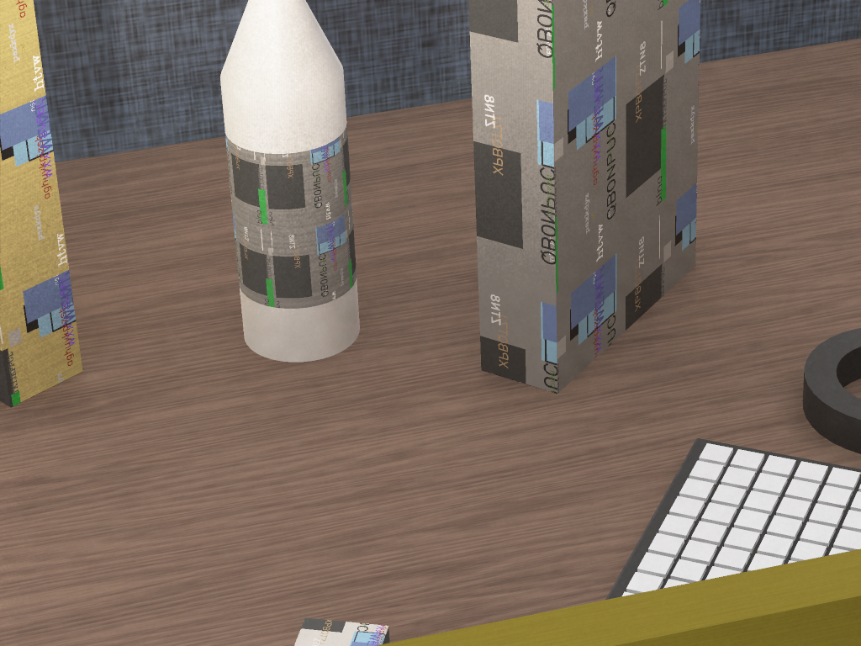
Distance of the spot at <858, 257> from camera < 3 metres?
yes

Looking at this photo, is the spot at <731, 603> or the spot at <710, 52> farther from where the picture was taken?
spot at <710, 52>

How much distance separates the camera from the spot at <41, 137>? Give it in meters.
1.48

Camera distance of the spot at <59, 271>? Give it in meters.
1.53

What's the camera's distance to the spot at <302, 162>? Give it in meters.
1.51

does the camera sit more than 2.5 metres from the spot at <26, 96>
no

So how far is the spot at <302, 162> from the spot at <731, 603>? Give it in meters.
0.86

